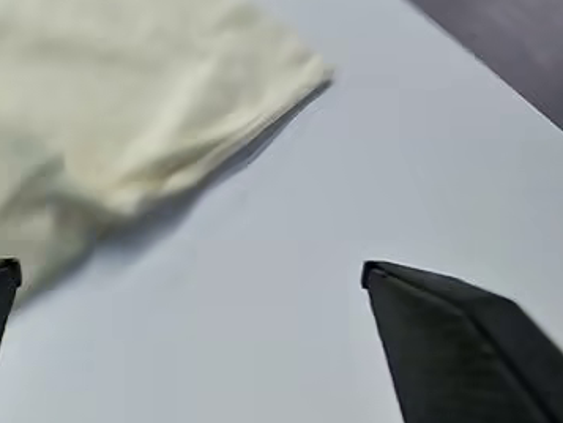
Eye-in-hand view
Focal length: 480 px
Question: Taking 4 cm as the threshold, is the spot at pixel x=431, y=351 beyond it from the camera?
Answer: Yes

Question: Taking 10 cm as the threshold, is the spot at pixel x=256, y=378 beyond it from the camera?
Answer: Yes

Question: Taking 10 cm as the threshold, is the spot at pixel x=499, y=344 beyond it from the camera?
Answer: No

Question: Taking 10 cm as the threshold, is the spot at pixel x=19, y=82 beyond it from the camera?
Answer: Yes

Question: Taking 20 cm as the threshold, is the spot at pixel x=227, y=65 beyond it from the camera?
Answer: Yes

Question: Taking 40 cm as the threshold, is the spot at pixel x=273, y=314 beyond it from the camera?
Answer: No

